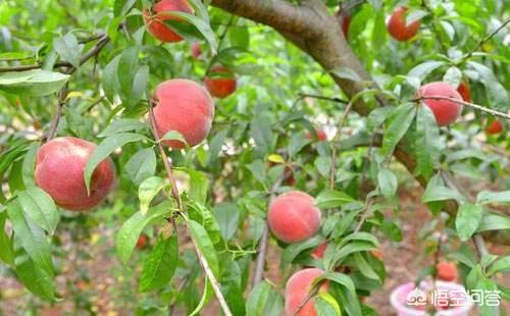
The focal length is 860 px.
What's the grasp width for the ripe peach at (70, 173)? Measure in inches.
2.9 inches
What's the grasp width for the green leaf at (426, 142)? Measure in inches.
1.2 inches
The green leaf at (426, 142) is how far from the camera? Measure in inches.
44.5 inches
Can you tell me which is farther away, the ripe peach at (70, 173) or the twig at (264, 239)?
The twig
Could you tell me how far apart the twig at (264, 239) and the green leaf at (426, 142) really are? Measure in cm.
25.6 centimeters
